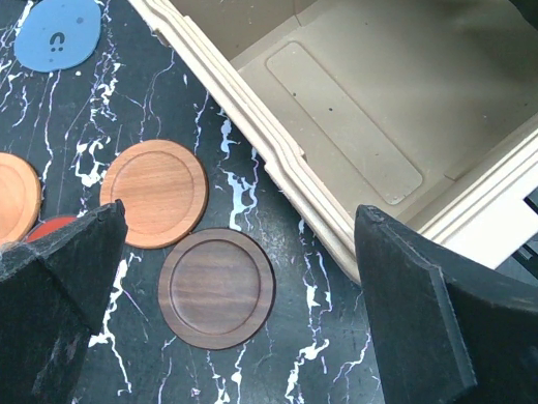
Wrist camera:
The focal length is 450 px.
Poking the grey-blue coaster near x=58, y=31 so it moves away from the image's vertical centre line: left or right side?
Right

To blur out the grey-blue coaster near x=58, y=31 for privacy, which half of the image should I blur, left or right?
Left

